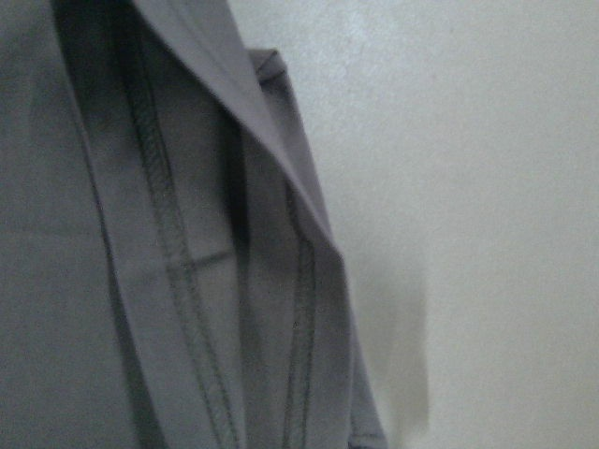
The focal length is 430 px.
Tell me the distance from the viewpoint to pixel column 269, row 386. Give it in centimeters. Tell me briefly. Approximately 14.3 centimetres.
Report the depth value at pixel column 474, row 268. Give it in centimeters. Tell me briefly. Around 17.0 centimetres.
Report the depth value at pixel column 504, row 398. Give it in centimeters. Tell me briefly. About 17.1 centimetres from the camera.
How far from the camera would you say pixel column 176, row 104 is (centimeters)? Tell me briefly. About 14.0 centimetres.
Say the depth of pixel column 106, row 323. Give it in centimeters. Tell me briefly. I'd estimate 13.6 centimetres.
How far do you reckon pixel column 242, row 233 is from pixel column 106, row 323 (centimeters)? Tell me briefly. It's about 5.1 centimetres.
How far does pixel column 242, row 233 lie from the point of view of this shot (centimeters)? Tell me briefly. That's 14.4 centimetres.
